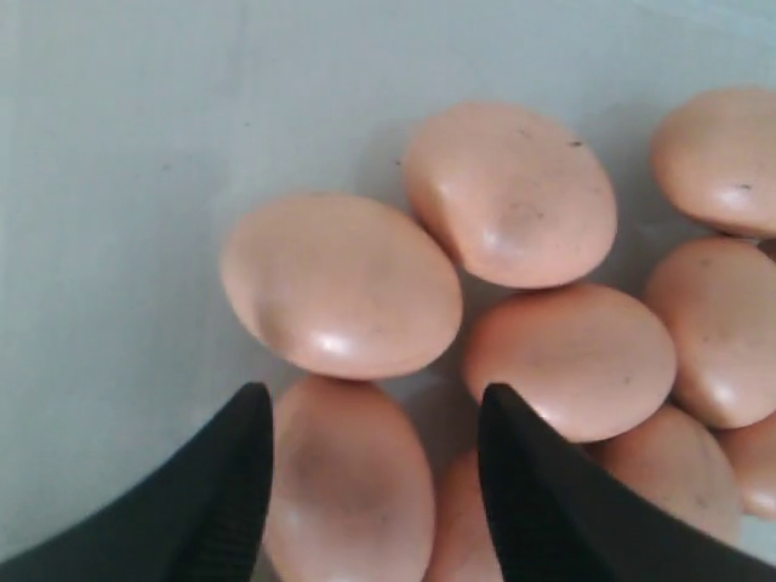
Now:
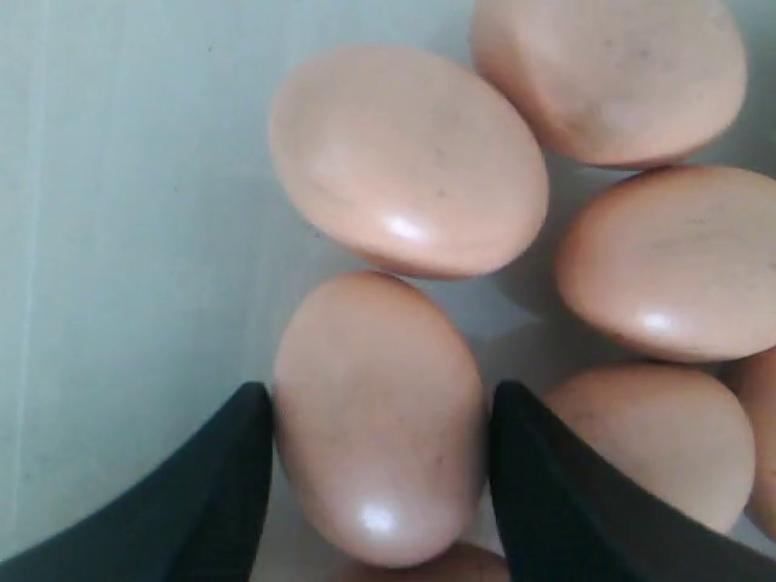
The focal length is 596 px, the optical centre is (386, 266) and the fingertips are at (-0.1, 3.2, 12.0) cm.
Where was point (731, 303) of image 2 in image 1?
[599, 400]
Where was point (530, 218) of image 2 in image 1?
[448, 332]
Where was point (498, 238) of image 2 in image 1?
[423, 351]
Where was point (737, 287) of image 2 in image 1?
[604, 388]
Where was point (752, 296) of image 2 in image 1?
[614, 394]
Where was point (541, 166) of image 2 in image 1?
[456, 287]
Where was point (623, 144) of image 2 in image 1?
[521, 276]
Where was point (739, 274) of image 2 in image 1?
[605, 378]
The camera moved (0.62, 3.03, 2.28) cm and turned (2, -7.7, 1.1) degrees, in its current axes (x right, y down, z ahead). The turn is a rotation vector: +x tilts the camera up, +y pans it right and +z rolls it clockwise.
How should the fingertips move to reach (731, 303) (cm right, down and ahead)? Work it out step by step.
Same point in image 1: (599, 400)
Lens distortion: small
With the camera's turn undone = (599, 400) rotated by (-2, 7.7, -1.1) degrees = (700, 426)
Shift in y = 426 − 303 = 123 px
Pixels from centre = 426 − 266 = 160 px
Depth = (focal length × move down − pixels from centre × move ahead) ÷ shift = (596 × 3.03 − 160 × 2.28) ÷ 123 = (1805.88 − 364.8) ÷ 123 = 1441.08 ÷ 123 = 11.7 cm
Right of the camera = (x − centre x) × depth ÷ focal length = (731 − 386) × 11.7 ÷ 596 = 6.8 cm
Down from the camera = (y − centre y) × depth ÷ focal length = (303 − 266) × 11.7 ÷ 596 = 0.7 cm
From the fingertips = (right, down, depth) − fingertips = (6.8, 0.7, 11.7) − (-0.1, 3.2, 12.0) = (6.9, -2.5, -0.3) cm
If I closed now, would that point be between the fingertips? no
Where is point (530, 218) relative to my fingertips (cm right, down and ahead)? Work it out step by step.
Same point in image 1: (448, 332)
Lens distortion: small
With the camera's turn undone = (448, 332) rotated by (-2, 7.7, -1.1) degrees = (533, 353)
Shift in y = 353 − 218 = 135 px
Pixels from centre = 353 − 266 = 87 px
Depth = (focal length × move down − pixels from centre × move ahead) ÷ shift = (596 × 3.03 − 87 × 2.28) ÷ 135 = (1805.88 − 198.36) ÷ 135 = 1607.52 ÷ 135 = 11.9 cm
Right of the camera = (x − centre x) × depth ÷ focal length = (530 − 386) × 11.9 ÷ 596 = 2.9 cm
Down from the camera = (y − centre y) × depth ÷ focal length = (218 − 266) × 11.9 ÷ 596 = -1.0 cm
From the fingertips = (right, down, depth) − fingertips = (2.9, -1.0, 11.9) − (-0.1, 3.2, 12.0) = (3.0, -4.2, -0.1) cm
If I closed now, would that point be between the fingertips? no
